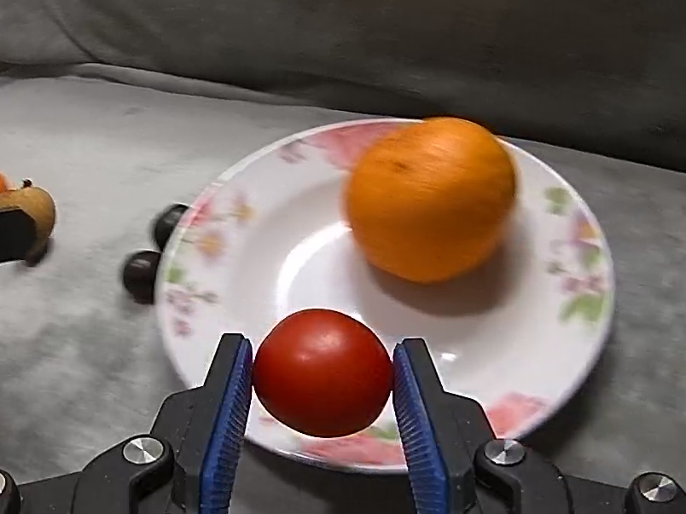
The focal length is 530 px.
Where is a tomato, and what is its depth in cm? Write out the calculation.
Pixel: (320, 374)
Endpoints: (261, 344), (385, 402)
Size in the image = sqrt((385 - 261)^2 + (402 - 344)^2) = 137 px
Physical size ≈ 3.1 cm
Depth = focal length * physical size / size in the image = 530 * 3.1 / 137 = 12.0 cm
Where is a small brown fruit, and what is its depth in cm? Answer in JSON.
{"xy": [31, 198], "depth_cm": 17.4}
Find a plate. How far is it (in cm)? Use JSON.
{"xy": [514, 332], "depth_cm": 18.9}
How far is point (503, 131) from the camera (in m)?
0.299
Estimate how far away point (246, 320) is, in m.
0.211
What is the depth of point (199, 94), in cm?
38.3
